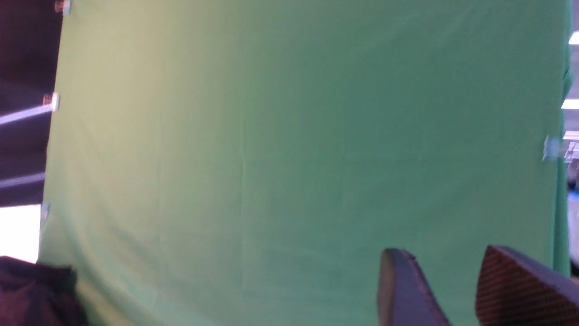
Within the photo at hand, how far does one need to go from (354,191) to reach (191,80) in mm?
379

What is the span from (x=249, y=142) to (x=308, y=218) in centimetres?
17.6

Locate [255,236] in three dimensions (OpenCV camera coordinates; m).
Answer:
(-0.076, 0.118, 0.738)

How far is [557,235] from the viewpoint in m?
0.604

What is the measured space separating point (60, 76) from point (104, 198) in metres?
0.284

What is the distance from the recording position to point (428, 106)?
660mm

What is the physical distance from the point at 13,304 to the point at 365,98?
704 mm

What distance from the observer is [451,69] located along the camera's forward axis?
25.69 inches

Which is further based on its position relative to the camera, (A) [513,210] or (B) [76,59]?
(B) [76,59]

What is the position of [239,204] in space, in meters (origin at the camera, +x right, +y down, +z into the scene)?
(-0.107, 0.062, 0.751)

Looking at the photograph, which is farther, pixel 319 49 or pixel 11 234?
pixel 11 234

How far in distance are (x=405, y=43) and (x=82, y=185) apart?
27.54 inches

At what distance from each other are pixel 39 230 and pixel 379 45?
0.781 m

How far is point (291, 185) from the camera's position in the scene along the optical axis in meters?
0.722

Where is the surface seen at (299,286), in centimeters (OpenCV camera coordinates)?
(0.2, 20.2, 71.4)

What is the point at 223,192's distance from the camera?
2.497ft

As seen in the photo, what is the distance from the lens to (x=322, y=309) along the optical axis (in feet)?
2.302

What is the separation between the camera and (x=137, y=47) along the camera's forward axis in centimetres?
82.9

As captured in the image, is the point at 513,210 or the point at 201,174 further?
the point at 201,174

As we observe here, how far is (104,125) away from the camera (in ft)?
2.789

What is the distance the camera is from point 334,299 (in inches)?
27.33
